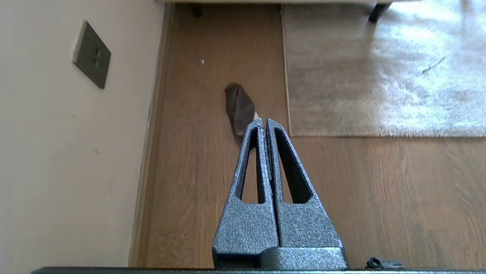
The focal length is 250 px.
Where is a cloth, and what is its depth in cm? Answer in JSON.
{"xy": [239, 108], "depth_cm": 75.6}
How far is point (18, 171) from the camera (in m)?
0.290
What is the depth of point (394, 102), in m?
0.798
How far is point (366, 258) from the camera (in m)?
0.657
